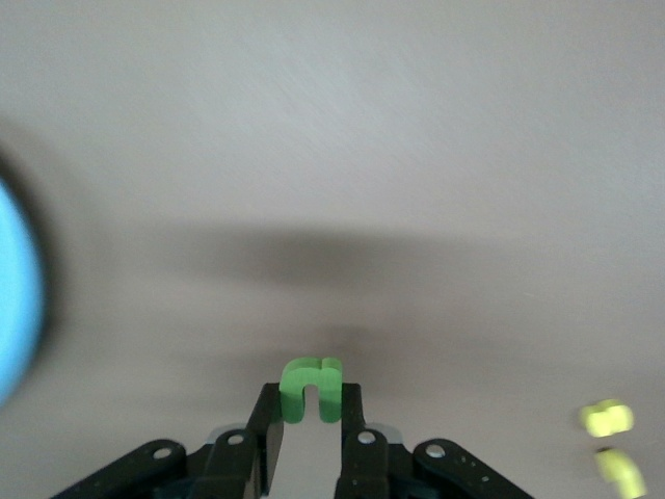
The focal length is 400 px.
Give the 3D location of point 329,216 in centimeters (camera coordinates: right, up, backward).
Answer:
(-0.3, 2.1, -22.8)

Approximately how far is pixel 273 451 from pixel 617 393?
0.236 metres

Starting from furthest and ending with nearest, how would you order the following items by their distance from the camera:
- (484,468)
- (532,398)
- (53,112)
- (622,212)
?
1. (532,398)
2. (622,212)
3. (53,112)
4. (484,468)

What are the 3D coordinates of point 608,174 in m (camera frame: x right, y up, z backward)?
(0.158, 0.046, -0.231)

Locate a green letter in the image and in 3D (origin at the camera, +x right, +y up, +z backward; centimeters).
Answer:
[311,375], at (-0.9, -4.4, -14.4)

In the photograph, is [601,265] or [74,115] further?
[601,265]

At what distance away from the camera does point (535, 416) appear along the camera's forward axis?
10.16 inches

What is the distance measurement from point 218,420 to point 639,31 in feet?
1.074

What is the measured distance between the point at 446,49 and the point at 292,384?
7.35 inches

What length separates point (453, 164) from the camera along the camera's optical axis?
226 millimetres

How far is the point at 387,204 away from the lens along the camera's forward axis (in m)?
0.228

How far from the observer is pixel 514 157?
8.92 inches

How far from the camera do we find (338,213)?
0.228 meters

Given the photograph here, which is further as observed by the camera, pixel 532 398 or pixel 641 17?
pixel 532 398

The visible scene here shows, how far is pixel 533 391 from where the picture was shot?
0.255m

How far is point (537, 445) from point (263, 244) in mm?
220

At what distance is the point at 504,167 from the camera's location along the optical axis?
0.227 meters

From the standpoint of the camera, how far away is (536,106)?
222mm
